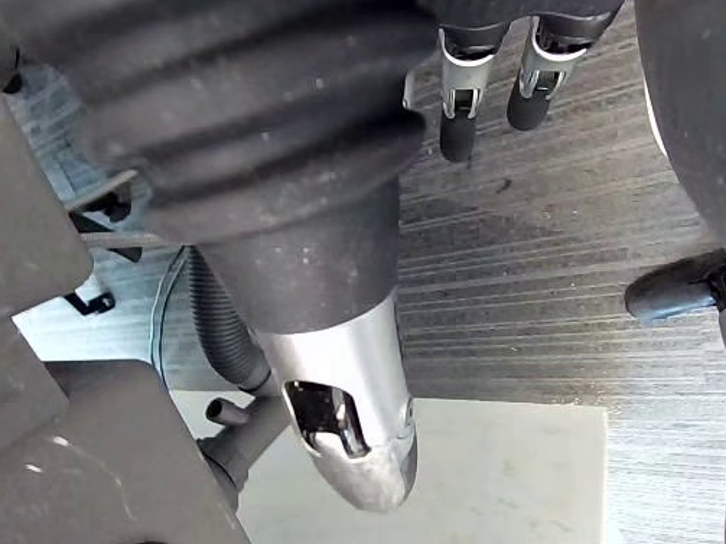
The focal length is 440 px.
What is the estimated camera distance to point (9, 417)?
99mm

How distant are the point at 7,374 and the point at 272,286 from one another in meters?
0.085

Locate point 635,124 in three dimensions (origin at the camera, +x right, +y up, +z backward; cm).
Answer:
(31.5, 16.9, -51.6)

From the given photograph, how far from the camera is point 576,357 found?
25.06 inches

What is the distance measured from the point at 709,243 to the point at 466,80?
53.2cm

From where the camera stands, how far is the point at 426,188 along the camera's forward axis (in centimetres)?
62.9

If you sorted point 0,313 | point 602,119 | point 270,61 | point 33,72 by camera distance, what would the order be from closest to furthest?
point 270,61, point 0,313, point 602,119, point 33,72

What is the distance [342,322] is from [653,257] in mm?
629

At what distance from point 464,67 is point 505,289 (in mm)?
521

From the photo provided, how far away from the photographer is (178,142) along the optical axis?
45 mm

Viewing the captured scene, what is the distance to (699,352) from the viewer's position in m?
0.582

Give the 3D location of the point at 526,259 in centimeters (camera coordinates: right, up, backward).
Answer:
(23.0, 1.8, -61.7)

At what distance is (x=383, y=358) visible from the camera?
6.5 cm

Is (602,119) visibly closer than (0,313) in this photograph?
No

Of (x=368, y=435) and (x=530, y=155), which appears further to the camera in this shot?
(x=530, y=155)

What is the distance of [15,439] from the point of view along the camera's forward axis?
10.0 cm

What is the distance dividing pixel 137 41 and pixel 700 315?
27.79 inches

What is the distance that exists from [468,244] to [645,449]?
416 millimetres

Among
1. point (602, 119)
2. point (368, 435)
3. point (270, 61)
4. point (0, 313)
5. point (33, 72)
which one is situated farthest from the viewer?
point (33, 72)

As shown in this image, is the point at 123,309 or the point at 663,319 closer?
the point at 663,319

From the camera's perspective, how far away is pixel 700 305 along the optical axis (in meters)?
0.535

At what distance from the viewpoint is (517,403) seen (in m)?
0.688

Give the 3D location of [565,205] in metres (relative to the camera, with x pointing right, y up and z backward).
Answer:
(0.264, 0.086, -0.576)
